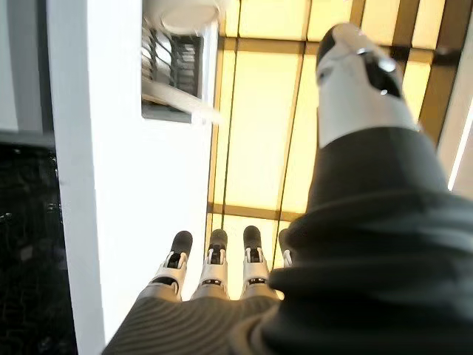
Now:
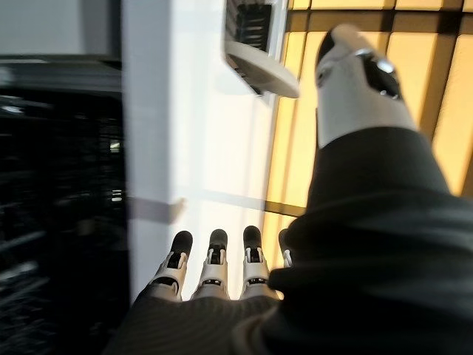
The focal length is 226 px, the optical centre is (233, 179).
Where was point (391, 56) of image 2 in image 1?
[305, 82]
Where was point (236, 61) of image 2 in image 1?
[164, 104]
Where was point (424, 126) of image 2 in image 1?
hidden
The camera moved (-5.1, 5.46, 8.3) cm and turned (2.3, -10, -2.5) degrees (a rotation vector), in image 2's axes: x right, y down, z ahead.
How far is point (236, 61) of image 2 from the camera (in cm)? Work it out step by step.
Match in image 1: (164, 104)
Lens distortion: small
With the camera's turn undone = (164, 104) rotated by (-2.3, 10, 2.5) degrees = (209, 114)
Shift in y = 114 - 61 = 53 px
Pixels from centre = 114 - 179 = -65 px
Depth = (focal length * move down - pixels from centre * move ahead) / shift = (226 * 5.46 - (-65) * 8.3) / 53 = (1233.96 - (-539.5)) / 53 = 1773.46 / 53 = 33.5 cm
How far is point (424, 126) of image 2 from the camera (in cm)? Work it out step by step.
Match in image 1: hidden, so can't triangulate
Estimated depth ≈ 61.1 cm
